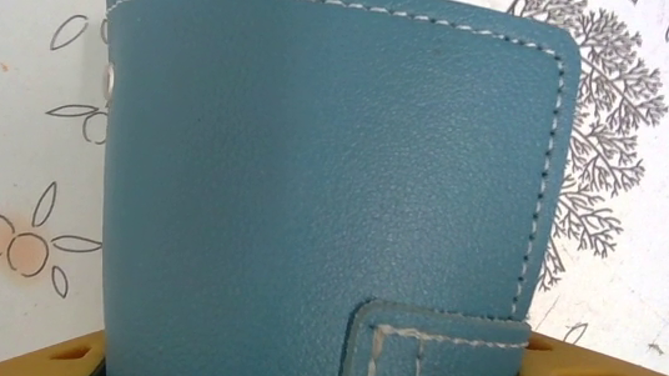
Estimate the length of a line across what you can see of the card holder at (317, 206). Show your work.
True span ≈ 6.4 cm
Opposite edges: (104, 215), (552, 222)
Span in the image = √((552 − 104)² + (222 − 215)²) = 448 px
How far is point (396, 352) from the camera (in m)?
0.063
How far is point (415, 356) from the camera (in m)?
0.064
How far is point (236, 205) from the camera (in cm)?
6.3
